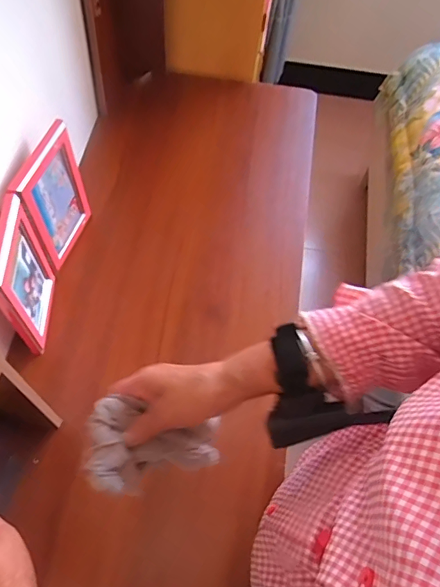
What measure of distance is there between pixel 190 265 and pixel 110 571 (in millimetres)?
486

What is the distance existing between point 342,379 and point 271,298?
1.320ft

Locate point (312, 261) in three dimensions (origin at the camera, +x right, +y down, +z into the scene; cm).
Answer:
(33.9, -11.0, 171.4)

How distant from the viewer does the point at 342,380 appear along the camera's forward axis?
1.243 ft

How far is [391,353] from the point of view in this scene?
364 millimetres

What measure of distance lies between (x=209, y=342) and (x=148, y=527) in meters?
0.29

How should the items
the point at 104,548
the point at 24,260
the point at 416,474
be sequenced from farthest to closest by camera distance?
the point at 24,260 > the point at 104,548 > the point at 416,474

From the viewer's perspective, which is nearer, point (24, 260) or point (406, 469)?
point (406, 469)

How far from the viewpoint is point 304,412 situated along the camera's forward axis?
1.250ft

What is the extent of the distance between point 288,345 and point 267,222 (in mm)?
487

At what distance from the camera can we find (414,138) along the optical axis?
128.5 centimetres

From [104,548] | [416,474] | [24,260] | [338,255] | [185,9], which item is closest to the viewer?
[416,474]

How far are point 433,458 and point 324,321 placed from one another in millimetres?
165

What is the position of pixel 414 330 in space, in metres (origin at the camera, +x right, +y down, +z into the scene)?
(0.152, 0.030, 0.362)

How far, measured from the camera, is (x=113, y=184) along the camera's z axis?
858 mm

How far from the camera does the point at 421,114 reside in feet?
4.30

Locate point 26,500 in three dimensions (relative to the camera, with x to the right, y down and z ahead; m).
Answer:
(-0.254, 0.273, 0.554)

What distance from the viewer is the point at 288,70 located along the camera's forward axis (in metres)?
2.08

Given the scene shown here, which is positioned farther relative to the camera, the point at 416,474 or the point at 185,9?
the point at 185,9

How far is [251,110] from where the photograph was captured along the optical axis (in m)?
0.97

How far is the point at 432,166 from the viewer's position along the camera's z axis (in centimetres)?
118.6

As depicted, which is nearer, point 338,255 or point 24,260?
point 24,260

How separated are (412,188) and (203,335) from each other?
774mm
